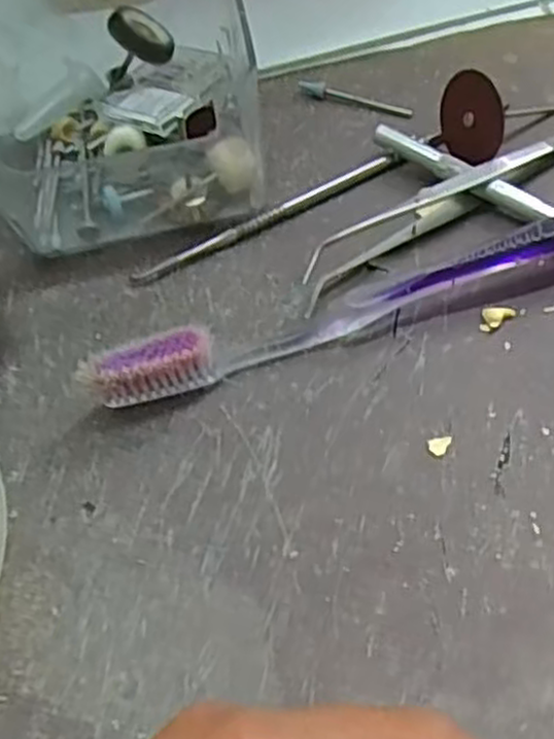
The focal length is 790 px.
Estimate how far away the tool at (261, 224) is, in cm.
28.0
